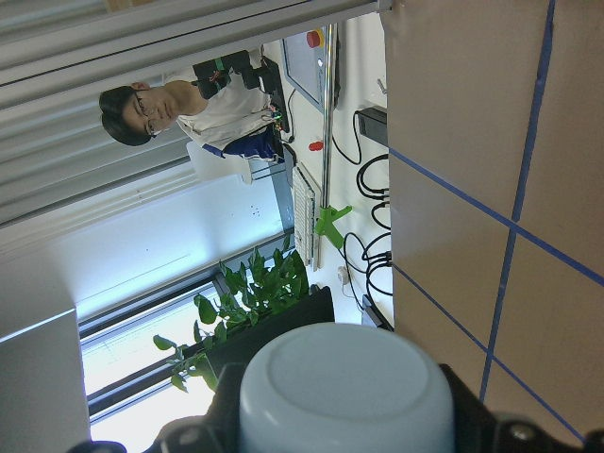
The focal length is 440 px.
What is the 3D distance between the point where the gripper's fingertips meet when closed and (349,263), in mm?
1067

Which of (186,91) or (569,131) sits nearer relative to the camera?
(569,131)

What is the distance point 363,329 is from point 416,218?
0.563 m

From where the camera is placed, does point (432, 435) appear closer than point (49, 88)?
Yes

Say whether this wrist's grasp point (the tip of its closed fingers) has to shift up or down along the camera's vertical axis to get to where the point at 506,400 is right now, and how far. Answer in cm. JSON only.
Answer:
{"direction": "down", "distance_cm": 20.2}

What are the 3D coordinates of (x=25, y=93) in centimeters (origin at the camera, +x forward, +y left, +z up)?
(39.5, 25.1, 12.0)

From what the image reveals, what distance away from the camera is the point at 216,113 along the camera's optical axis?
4.947ft

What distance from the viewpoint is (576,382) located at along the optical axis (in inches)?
19.85

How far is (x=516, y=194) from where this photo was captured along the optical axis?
0.473 meters

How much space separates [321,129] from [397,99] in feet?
1.521

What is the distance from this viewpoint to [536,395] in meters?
0.581

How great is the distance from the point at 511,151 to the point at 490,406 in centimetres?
44.9

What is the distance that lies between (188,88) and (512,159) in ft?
3.948

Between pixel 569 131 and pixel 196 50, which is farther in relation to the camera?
pixel 196 50

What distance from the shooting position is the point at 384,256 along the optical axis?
902 mm

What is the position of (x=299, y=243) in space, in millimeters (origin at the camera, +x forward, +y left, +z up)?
(1542, 15, -58)

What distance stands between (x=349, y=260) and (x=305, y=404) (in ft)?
3.667

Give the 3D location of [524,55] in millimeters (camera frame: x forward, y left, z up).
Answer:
(398, -200, 156)

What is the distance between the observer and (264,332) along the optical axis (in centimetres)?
97.4

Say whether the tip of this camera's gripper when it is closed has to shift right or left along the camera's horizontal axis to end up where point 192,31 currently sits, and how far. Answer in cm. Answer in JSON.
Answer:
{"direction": "left", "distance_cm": 12.2}

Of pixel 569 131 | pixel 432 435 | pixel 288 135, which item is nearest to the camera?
pixel 432 435

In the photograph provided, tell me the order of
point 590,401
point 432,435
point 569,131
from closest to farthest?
point 432,435
point 569,131
point 590,401

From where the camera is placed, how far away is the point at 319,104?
36.67 inches

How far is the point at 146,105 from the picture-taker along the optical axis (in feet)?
4.362

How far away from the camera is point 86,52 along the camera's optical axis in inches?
15.76

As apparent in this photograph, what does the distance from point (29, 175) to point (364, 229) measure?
9.739ft

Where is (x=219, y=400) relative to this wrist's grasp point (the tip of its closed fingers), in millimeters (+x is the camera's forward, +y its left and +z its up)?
(-33, 36, 7)
